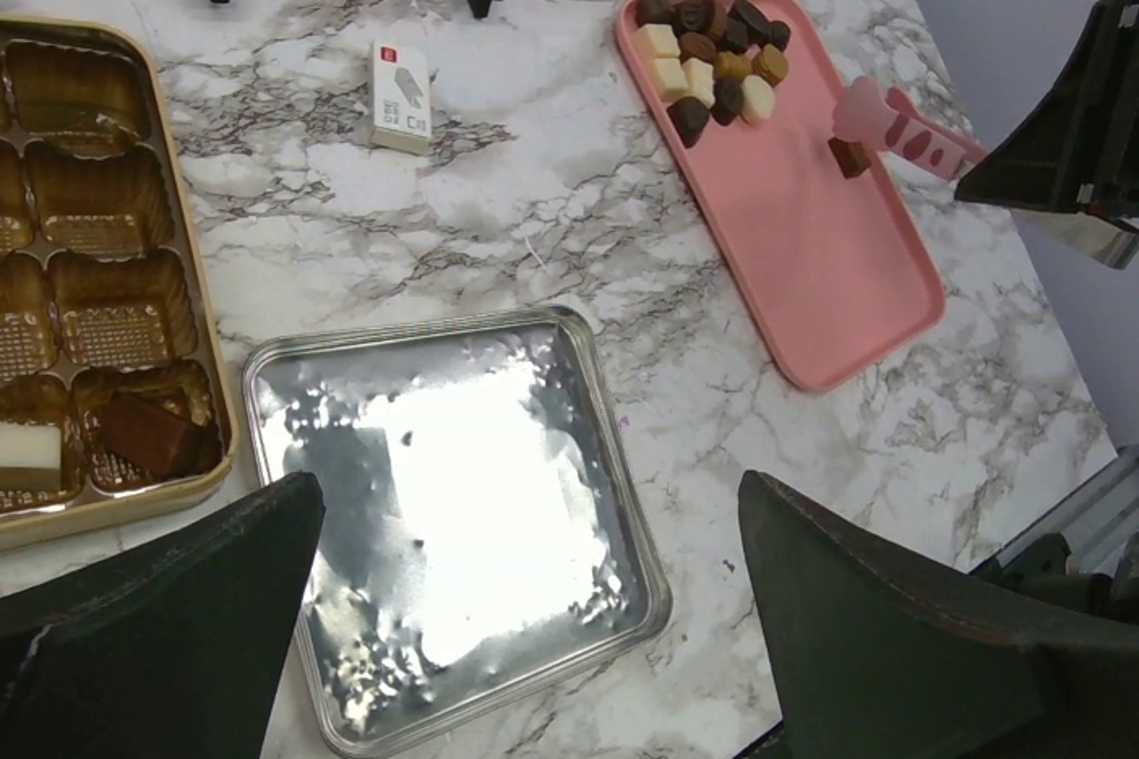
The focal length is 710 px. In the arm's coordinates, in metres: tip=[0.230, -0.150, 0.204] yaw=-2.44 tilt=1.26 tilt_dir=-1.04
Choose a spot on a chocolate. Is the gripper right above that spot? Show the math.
Chocolate: pixel (685, 112)
Going straight down, the gripper lands at: (337, 570)
Error right in the image ≈ 0.195 m
Error up in the image ≈ 0.312 m
Image right, in the arm's axes = (cos(yaw), sin(yaw)) = (cos(-2.44), sin(-2.44)) = (-0.764, -0.645)
Image up, in the arm's axes = (-sin(yaw), cos(yaw)) = (0.645, -0.764)
Move = error right * image right + error up * image up = 0.195 * (-0.764, -0.645) + 0.312 * (0.645, -0.764) = (0.052, -0.364) m
Goal = tip + move = (0.230, -0.150) + (0.052, -0.364) = (0.282, -0.514) m
Distance to move = sqrt(0.052^2 + (-0.364)^2) = 0.368 m
Lined up (within 0.02 m)? 0.368 >= 0.02, so no
